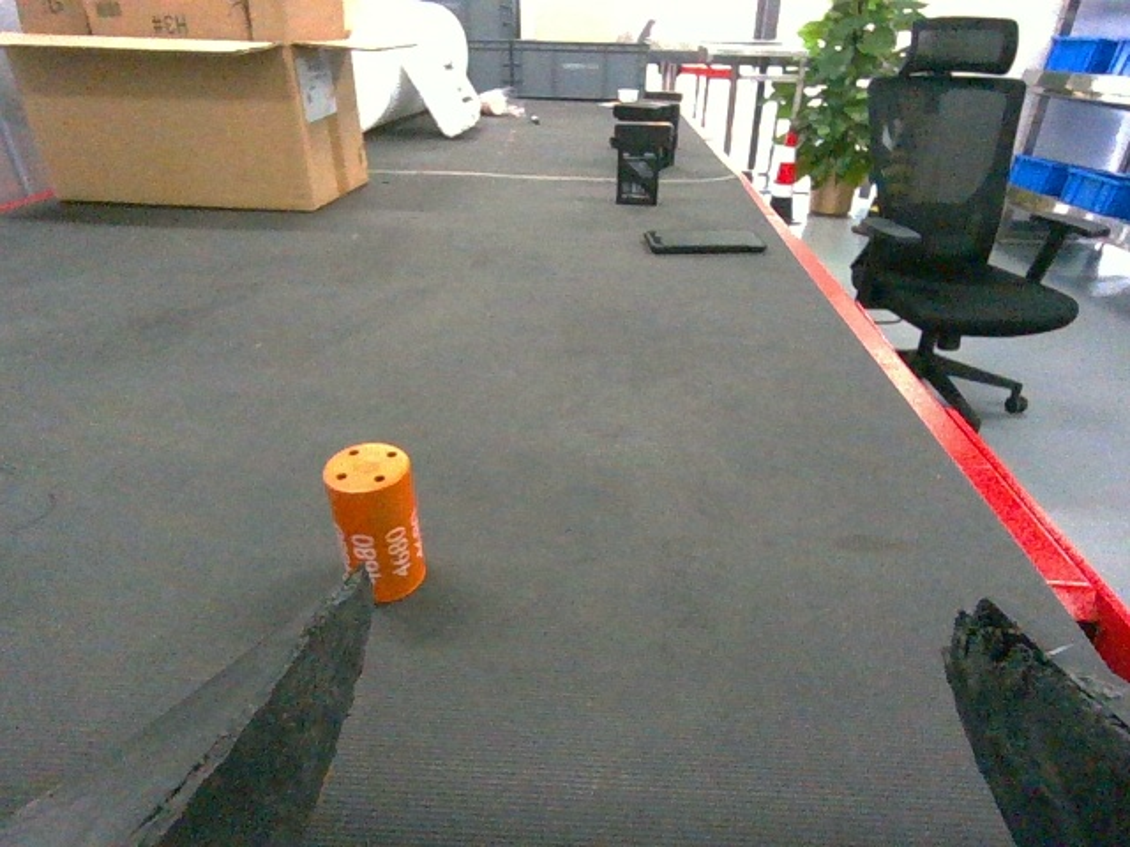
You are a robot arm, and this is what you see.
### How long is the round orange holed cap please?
Approximately 90 mm.

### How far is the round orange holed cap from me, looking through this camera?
The camera is 370 mm from the round orange holed cap.

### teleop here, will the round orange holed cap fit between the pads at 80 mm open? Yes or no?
yes

